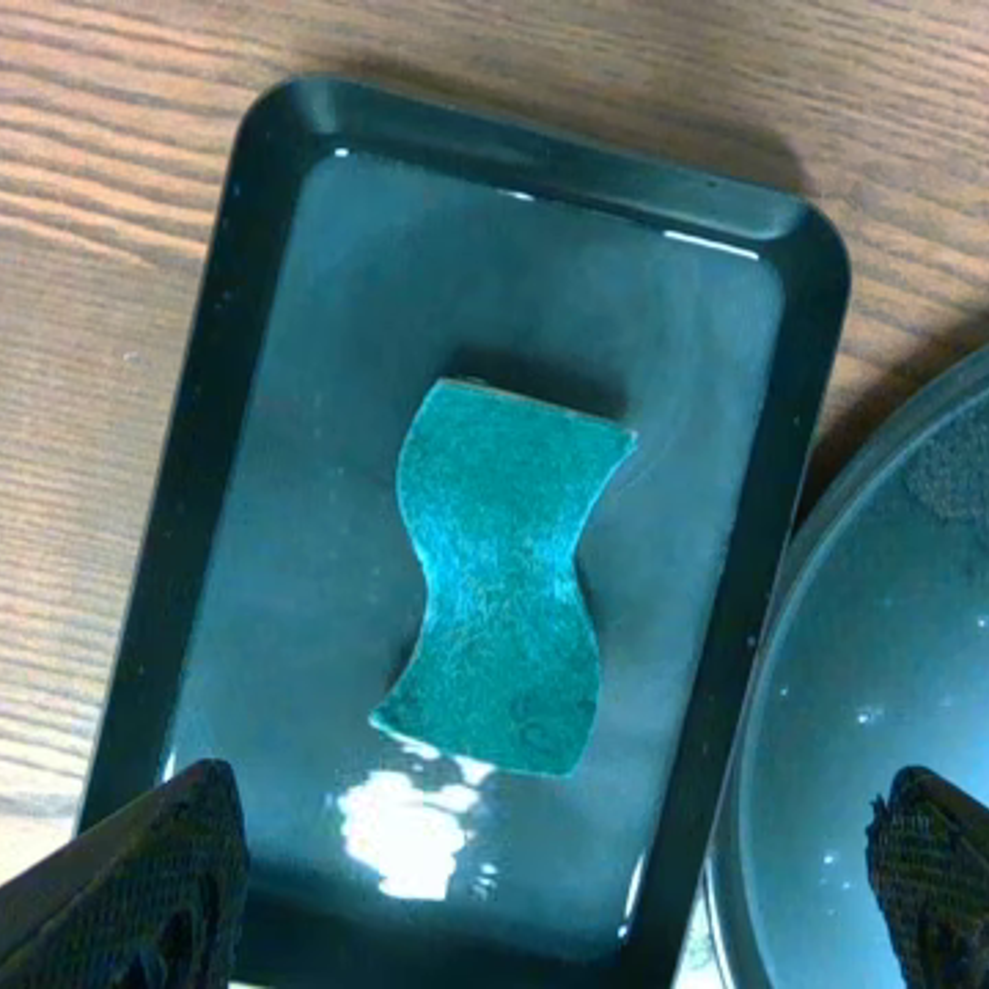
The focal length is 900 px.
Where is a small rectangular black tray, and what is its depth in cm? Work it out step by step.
Location: (449, 243)
Endpoints: (154, 495), (753, 645)
Apparent span = sqrt((753 - 154)^2 + (645 - 495)^2) = 617 px
True span: about 19.3 cm
Distance = focal length * true span / apparent span = 900 * 19.3 / 617 = 28.2 cm
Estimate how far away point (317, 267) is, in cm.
29.9
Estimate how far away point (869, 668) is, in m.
0.307
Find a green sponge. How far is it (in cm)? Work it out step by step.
Location: (509, 462)
Endpoints: (472, 757), (524, 398)
Apparent span = sqrt((524 - 472)^2 + (757 - 398)^2) = 363 px
True span: about 11.1 cm
Distance = focal length * true span / apparent span = 900 * 11.1 / 363 = 27.5 cm
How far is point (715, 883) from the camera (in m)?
0.297
